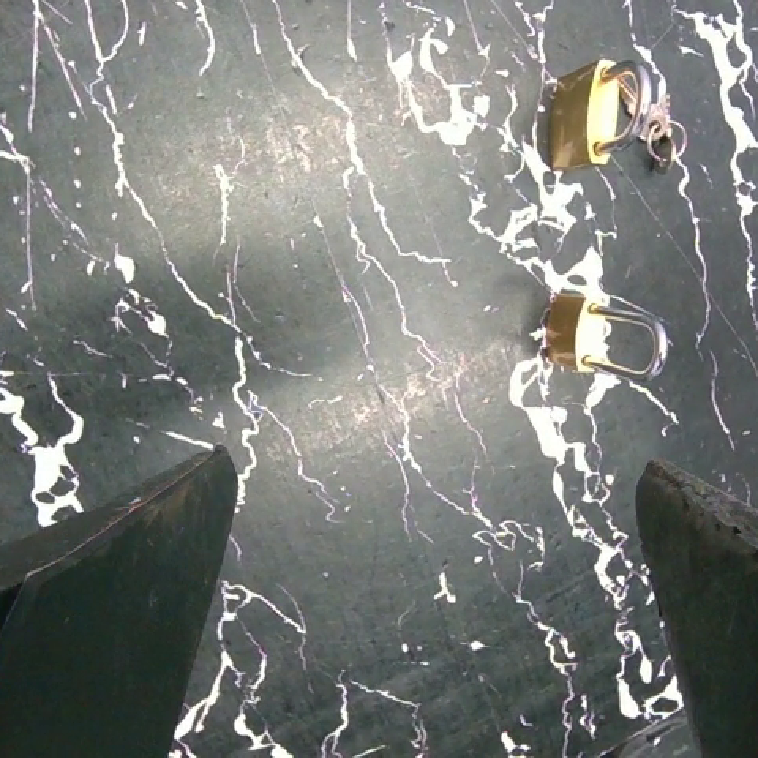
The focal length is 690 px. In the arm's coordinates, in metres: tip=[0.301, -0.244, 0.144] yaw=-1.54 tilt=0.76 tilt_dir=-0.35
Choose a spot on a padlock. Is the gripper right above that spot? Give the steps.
Padlock: at (585, 138)
Where the gripper would land: (325, 375)
Gap right in the image: about 0.093 m
Gap up in the image: about 0.089 m
Image right, in the arm's axes = (cos(yaw), sin(yaw)) = (cos(-1.54), sin(-1.54)) = (0.031, -1.000)
Image up, in the arm's axes = (-sin(yaw), cos(yaw)) = (1.000, 0.031)
Move = gap right * image right + gap up * image up = 0.093 * (0.031, -1.000) + 0.089 * (1.000, 0.031) = (0.092, -0.090) m
Target = tip + move = (0.301, -0.244) + (0.092, -0.090) = (0.393, -0.334) m
Length of the move = sqrt(0.092^2 + (-0.090)^2) = 0.129 m
Lined up (within 0.02 m)? 0.129 >= 0.02, so no
